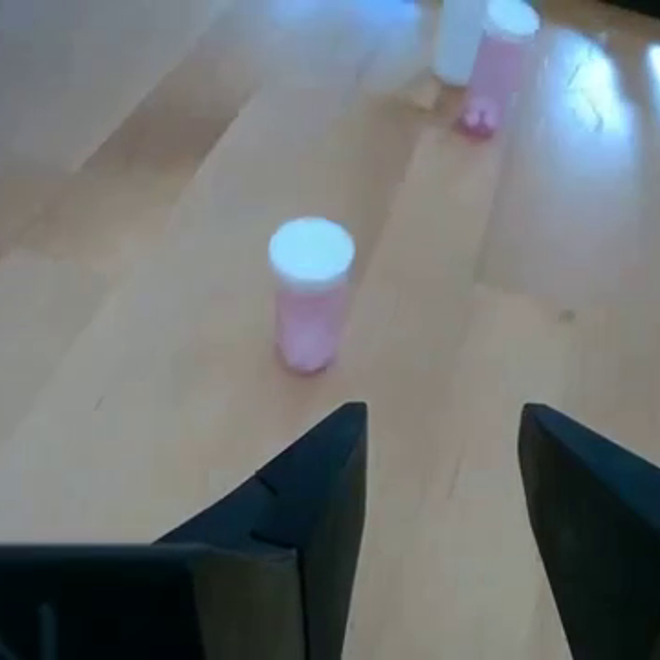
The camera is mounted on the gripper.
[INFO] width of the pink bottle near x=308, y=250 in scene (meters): 0.022
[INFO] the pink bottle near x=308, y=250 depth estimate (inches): 7.4
